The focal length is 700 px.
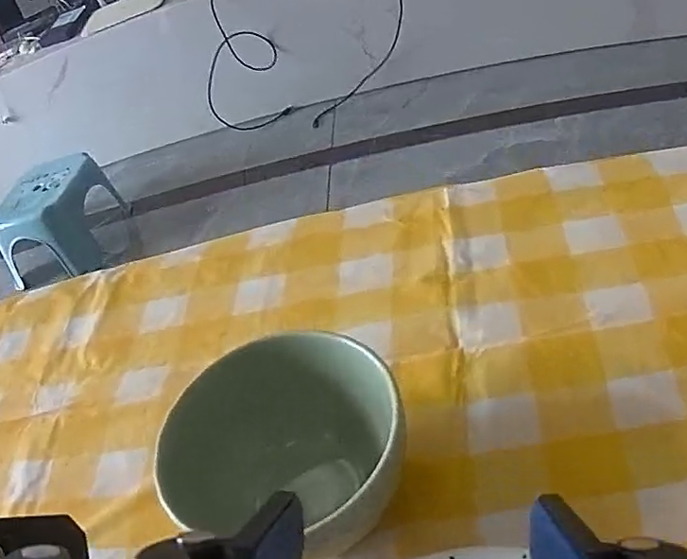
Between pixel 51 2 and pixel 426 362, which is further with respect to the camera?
pixel 51 2

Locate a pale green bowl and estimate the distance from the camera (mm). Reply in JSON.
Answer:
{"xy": [283, 442], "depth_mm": 296}

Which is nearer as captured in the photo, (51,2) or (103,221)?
(103,221)

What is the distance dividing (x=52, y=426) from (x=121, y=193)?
1.139 m

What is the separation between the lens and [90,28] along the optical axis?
139.1 cm

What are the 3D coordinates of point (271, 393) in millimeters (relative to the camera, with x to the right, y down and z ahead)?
(-30, 47, 293)

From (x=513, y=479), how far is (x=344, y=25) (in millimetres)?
1231

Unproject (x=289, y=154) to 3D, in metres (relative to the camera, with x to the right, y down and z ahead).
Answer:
(-0.105, -0.240, 1.353)

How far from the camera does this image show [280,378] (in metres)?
0.293

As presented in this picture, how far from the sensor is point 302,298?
1.279 ft

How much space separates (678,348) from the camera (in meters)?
0.292

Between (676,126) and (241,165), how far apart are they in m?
0.813

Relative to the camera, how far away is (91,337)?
1.389ft

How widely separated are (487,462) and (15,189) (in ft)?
4.157

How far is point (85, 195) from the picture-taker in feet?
4.085

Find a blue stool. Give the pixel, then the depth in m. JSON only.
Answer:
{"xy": [56, 215], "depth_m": 1.195}

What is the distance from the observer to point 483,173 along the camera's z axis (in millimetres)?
1134

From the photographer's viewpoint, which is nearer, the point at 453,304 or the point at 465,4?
the point at 453,304

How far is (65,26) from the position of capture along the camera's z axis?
1450 millimetres
